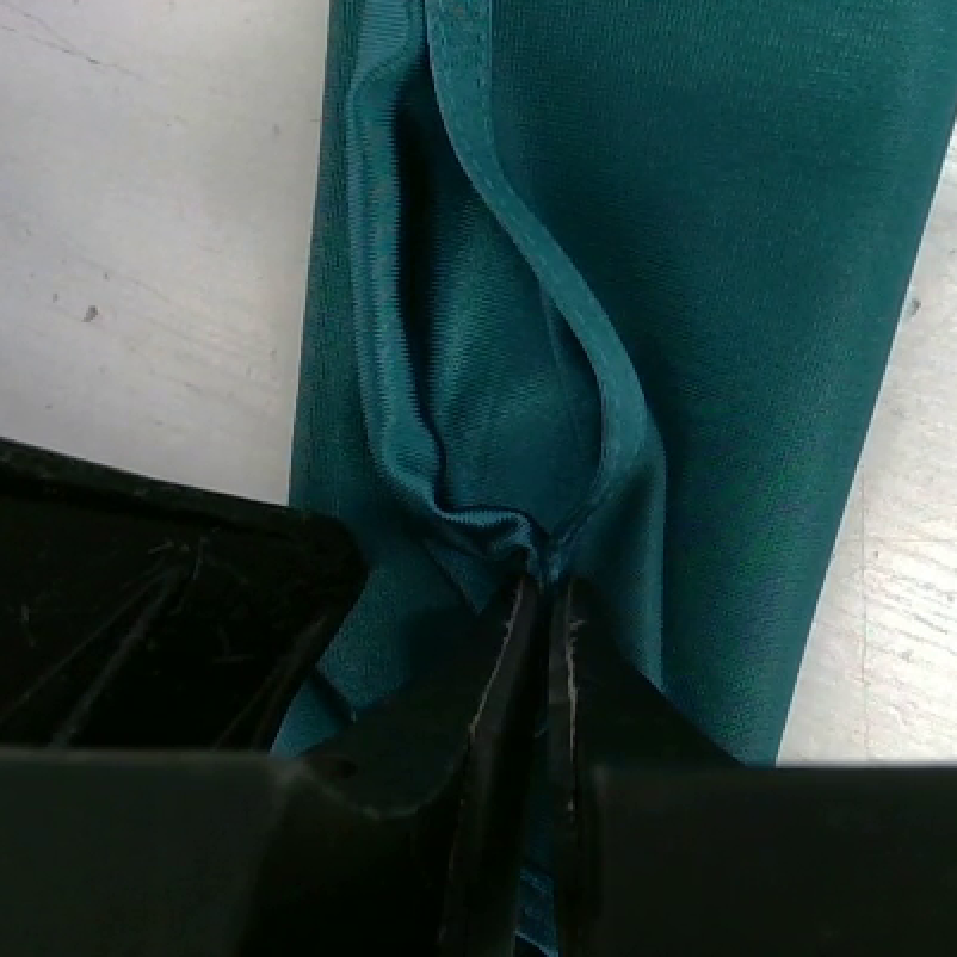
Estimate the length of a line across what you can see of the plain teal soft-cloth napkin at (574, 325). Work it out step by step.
Physical size ≈ 8.5 cm
Opposite edges: (309, 304), (887, 350)
Size in pixels = √((887 − 309)² + (350 − 304)²) = 580 px
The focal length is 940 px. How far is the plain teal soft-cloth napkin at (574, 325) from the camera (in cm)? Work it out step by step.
Distance from the camera = focal length × physical size ÷ size in pixels = 940 × 8.5 ÷ 580 = 13.8 cm
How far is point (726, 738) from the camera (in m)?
0.147
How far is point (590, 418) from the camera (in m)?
0.137
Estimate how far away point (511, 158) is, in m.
0.132
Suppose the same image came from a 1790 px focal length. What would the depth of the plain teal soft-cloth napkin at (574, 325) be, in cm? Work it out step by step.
Distance from the camera = focal length × physical size ÷ size in pixels = 1790 × 8.5 ÷ 580 = 26.2 cm
